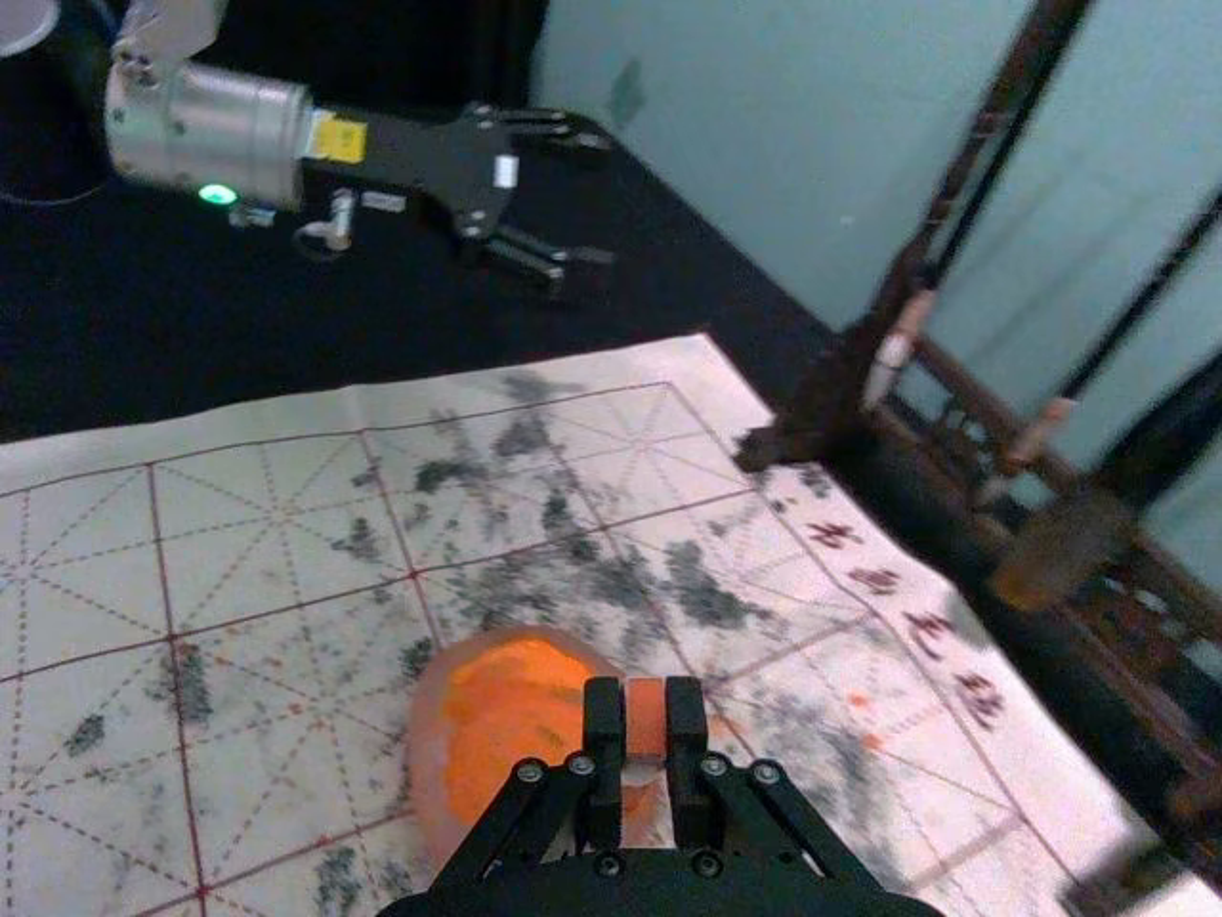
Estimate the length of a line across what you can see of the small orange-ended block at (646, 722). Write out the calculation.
True span ≈ 1.6 cm
Opposite edges: (646, 679), (646, 761)
Apparent span = 761 − 679 = 82 px
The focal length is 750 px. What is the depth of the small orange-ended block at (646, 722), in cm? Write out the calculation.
Depth = focal length × true span / apparent span = 750 × 1.6 / 82 = 14.6 cm
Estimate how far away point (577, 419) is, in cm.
44.5
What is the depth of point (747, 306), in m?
0.576
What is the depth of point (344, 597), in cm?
32.9
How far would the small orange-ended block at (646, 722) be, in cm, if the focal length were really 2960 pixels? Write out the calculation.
Depth = focal length × true span / apparent span = 2960 × 1.6 / 82 = 57.8 cm
